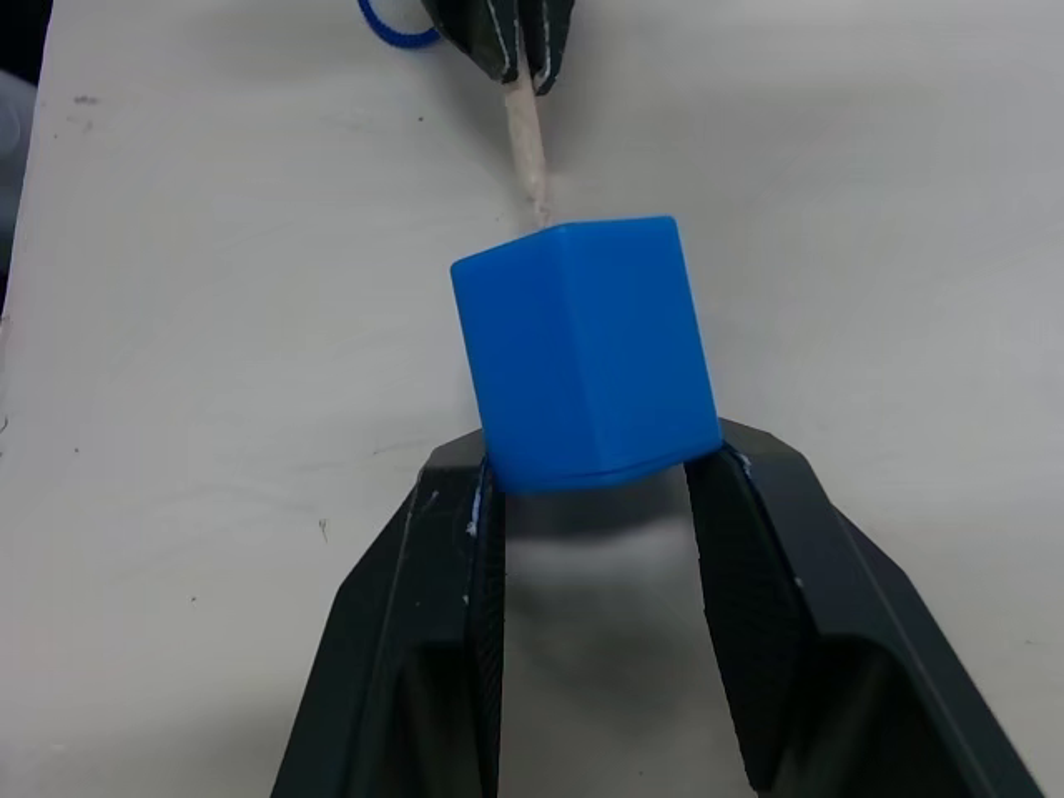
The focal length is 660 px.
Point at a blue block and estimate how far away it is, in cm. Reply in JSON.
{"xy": [577, 311], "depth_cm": 7.6}
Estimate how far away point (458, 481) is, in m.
0.075
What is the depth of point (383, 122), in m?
0.135
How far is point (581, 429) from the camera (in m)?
0.076
